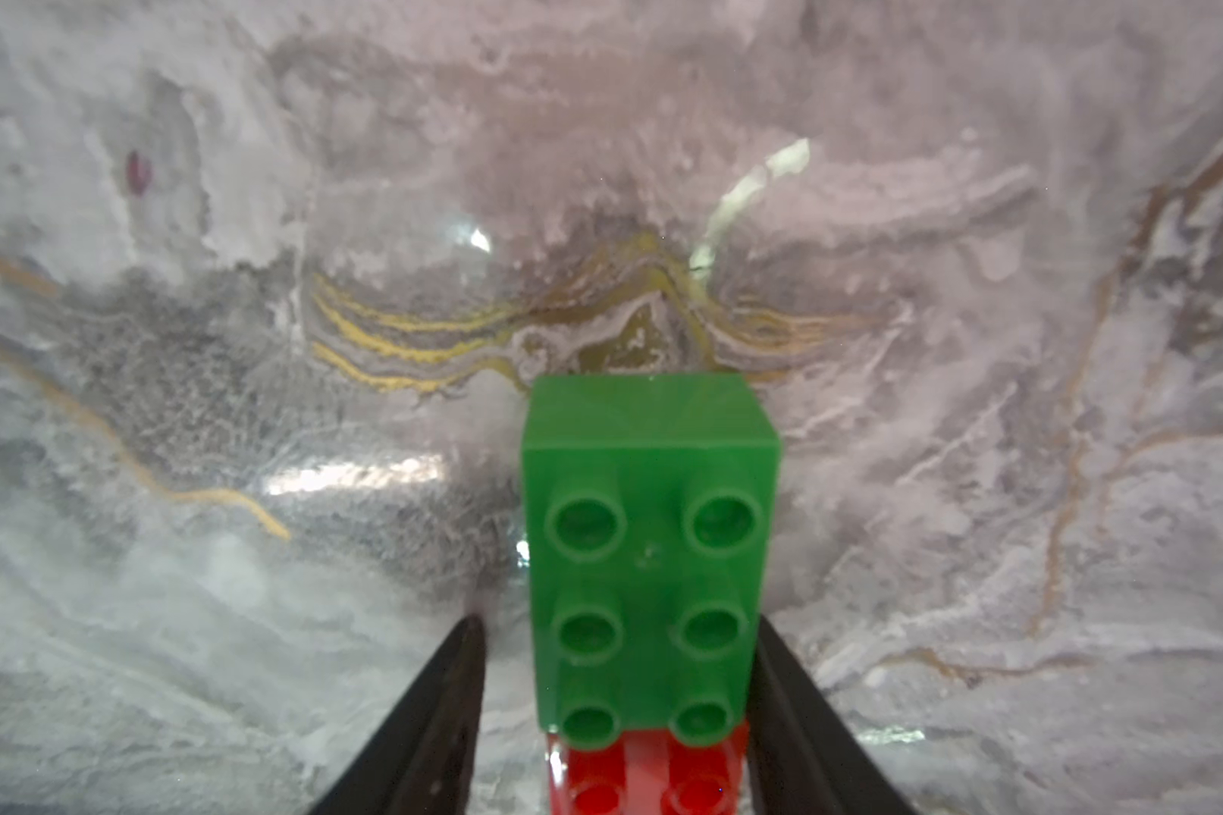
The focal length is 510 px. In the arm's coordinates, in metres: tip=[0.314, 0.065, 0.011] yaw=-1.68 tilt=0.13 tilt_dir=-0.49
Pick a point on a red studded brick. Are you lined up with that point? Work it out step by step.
Red studded brick: pixel (645, 780)
Spot straight below the gripper: (609, 645)
Error right in the picture ≈ 0.005 m
Error up in the picture ≈ -0.008 m
Picture right, in the arm's axes = (cos(yaw), sin(yaw)) = (cos(-1.68), sin(-1.68)) = (-0.109, -0.994)
Picture up, in the arm's axes = (-sin(yaw), cos(yaw)) = (0.994, -0.109)
Move = error right * picture right + error up * picture up = 0.005 * (-0.109, -0.994) + (-0.008) * (0.994, -0.109) = (-0.008, -0.004) m
Goal = tip + move = (0.314, 0.065) + (-0.008, -0.004) = (0.306, 0.061) m
Length of the move = sqrt((-0.008)^2 + (-0.004)^2) = 0.009 m
Lined up (within 0.02 m)? 0.009 < 0.02, so yes
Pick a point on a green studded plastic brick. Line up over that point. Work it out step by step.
Green studded plastic brick: pixel (649, 537)
Spot straight below the gripper: (609, 645)
Error right in the picture ≈ 0.004 m
Error up in the picture ≈ 0.038 m
Picture right, in the arm's axes = (cos(yaw), sin(yaw)) = (cos(-1.68), sin(-1.68)) = (-0.109, -0.994)
Picture up, in the arm's axes = (-sin(yaw), cos(yaw)) = (0.994, -0.109)
Move = error right * picture right + error up * picture up = 0.004 * (-0.109, -0.994) + 0.038 * (0.994, -0.109) = (0.037, -0.008) m
Goal = tip + move = (0.314, 0.065) + (0.037, -0.008) = (0.351, 0.057) m
Length of the move = sqrt(0.037^2 + (-0.008)^2) = 0.038 m
Lined up before the move (within 0.02 m)? 0.038 >= 0.02, so no
